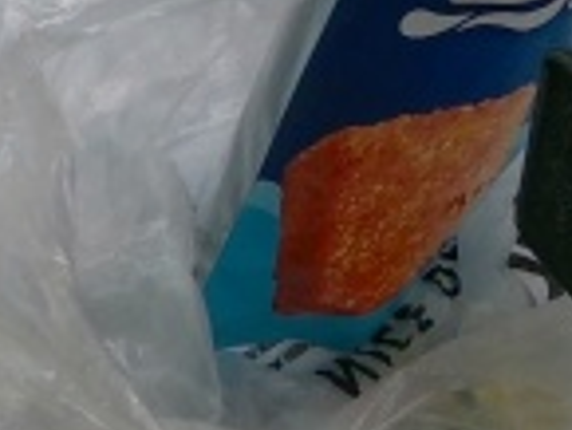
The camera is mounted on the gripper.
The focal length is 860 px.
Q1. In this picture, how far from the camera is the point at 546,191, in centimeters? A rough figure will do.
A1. approx. 11 cm

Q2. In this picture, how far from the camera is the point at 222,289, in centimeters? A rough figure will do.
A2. approx. 23 cm

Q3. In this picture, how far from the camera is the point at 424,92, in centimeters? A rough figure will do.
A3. approx. 18 cm

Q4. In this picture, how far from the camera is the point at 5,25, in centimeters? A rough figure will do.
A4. approx. 29 cm

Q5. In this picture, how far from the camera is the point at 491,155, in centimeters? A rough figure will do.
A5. approx. 21 cm

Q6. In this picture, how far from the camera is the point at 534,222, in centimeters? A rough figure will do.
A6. approx. 12 cm

